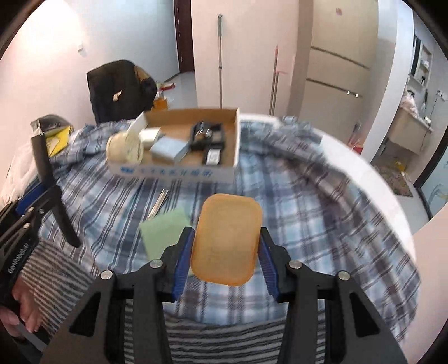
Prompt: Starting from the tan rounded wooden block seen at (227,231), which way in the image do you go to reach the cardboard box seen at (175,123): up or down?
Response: Up.

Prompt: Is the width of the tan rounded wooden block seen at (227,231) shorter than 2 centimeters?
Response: No.

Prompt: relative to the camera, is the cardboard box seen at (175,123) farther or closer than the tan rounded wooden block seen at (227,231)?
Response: Farther.

